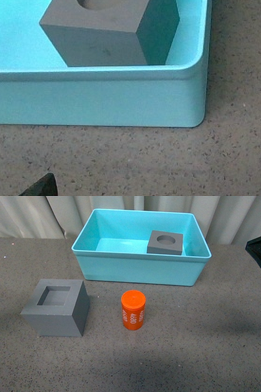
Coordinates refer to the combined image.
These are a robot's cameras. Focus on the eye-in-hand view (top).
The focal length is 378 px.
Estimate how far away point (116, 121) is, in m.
0.330
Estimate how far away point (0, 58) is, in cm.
41.4
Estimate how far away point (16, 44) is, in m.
0.420
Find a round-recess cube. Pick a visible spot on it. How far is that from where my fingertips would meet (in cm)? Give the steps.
Where the fingertips would meet: at (203, 183), depth ≈ 10.0 cm
Round-recess cube: at (112, 9), depth ≈ 30.7 cm
Ahead = object depth - fingertip depth = 30.7 - 10.0 = 20.7 cm
Right of the fingertips ≈ -5.8 cm
Down from the fingertips ≈ -9.5 cm
Total distance = √(ahead² + right² + down²) = √(20.7² + (-5.8)² + (-9.5)²) = 23.5 cm
